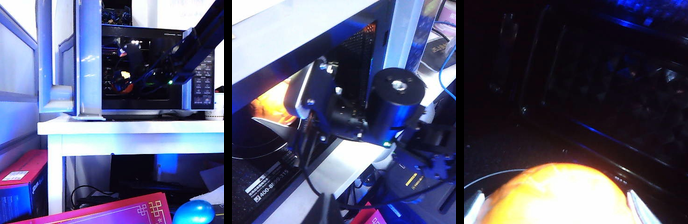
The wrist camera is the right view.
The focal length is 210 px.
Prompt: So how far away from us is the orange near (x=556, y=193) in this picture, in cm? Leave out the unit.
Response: 8.9

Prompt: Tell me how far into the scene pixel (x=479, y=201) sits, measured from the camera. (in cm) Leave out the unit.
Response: 9.0

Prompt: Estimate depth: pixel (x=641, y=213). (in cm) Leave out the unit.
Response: 8.4

